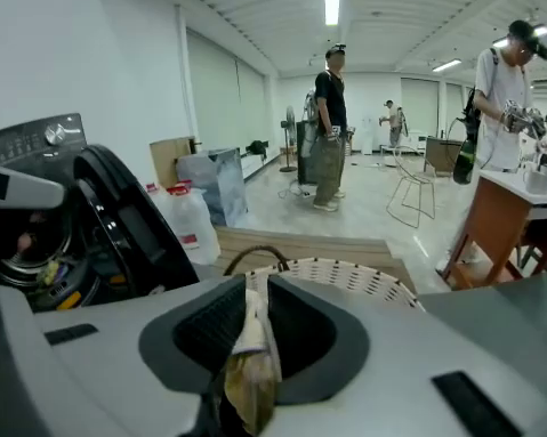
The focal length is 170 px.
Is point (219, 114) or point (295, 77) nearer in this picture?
point (219, 114)

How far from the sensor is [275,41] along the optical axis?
8.903 feet

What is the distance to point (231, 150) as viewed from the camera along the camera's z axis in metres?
1.667

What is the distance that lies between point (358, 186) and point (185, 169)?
263.1 cm

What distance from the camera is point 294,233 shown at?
5.660ft

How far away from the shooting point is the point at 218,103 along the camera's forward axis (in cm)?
249.3

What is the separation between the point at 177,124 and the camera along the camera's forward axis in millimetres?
1547

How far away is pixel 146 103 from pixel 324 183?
2.050 meters

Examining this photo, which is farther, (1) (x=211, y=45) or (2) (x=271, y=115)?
(2) (x=271, y=115)

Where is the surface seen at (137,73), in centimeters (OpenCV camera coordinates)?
(-119.4, -125.5, 93.3)

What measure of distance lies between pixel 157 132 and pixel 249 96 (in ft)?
10.881

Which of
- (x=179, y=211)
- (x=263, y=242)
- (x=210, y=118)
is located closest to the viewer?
(x=179, y=211)

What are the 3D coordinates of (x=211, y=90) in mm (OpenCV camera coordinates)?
(-987, -2076, 2253)

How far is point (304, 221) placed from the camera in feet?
6.280

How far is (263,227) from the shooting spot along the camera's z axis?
1854 millimetres

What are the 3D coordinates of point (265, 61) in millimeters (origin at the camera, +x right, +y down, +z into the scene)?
(-135, -4403, 3700)

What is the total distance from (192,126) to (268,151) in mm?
3484

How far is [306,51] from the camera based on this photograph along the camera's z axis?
3.328 meters

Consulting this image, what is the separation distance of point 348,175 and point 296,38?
129.06 inches

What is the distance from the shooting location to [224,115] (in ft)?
8.959

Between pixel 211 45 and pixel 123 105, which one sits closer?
pixel 123 105

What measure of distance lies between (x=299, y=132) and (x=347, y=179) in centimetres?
126.0

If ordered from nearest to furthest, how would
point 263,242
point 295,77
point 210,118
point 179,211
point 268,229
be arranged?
point 179,211 < point 263,242 < point 268,229 < point 210,118 < point 295,77
